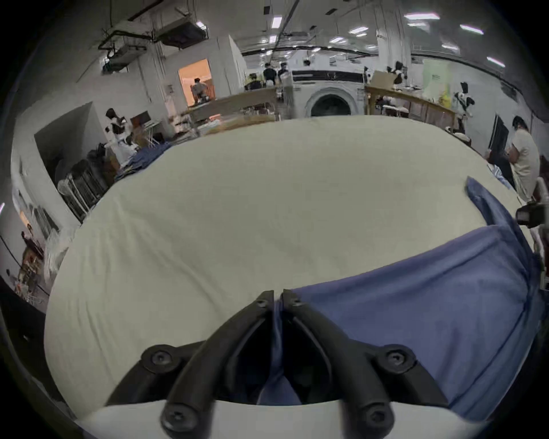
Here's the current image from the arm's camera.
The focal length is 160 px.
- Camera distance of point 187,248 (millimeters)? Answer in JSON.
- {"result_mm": 211}
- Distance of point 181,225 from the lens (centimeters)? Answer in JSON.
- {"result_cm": 24.6}
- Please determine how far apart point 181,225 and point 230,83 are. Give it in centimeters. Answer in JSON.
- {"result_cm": 611.1}
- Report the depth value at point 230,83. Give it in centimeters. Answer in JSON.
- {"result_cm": 404.7}
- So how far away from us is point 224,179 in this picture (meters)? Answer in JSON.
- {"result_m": 0.332}
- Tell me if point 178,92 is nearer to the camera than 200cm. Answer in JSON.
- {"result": false}
